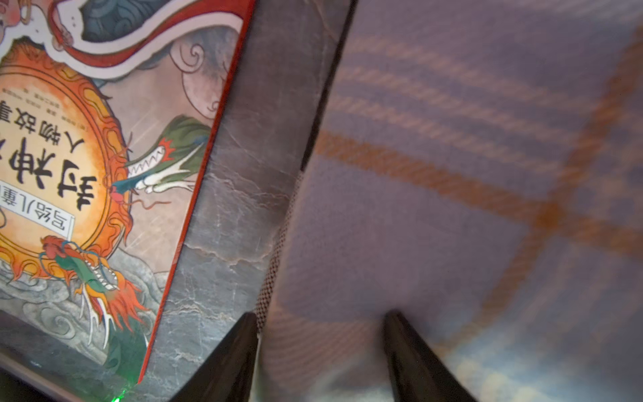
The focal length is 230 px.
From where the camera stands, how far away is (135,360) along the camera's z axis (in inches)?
5.07

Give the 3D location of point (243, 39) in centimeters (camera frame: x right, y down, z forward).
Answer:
(-3.2, -6.3, 9.7)

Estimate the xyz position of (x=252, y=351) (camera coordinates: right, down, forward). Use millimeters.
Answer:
(-25, 55, 86)

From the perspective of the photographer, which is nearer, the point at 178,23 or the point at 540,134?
the point at 540,134

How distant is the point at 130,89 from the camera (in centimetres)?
10.3

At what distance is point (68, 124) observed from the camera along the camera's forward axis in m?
0.11

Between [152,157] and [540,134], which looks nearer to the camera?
[540,134]

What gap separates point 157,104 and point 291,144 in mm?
64

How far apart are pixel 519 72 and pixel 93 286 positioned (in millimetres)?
210

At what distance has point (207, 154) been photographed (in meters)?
0.11

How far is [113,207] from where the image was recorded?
0.375 feet

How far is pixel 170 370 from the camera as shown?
0.13 metres

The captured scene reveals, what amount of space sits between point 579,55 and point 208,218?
0.497ft

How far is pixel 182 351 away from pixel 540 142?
18.4 centimetres

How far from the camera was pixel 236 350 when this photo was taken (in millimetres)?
73

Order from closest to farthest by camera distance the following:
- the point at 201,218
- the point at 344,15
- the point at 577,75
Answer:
the point at 577,75 → the point at 344,15 → the point at 201,218

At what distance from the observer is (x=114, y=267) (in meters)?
0.12

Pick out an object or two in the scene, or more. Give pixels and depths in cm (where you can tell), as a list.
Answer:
- picture book (87, 139): 11.0 cm
- plaid scarf (452, 174)
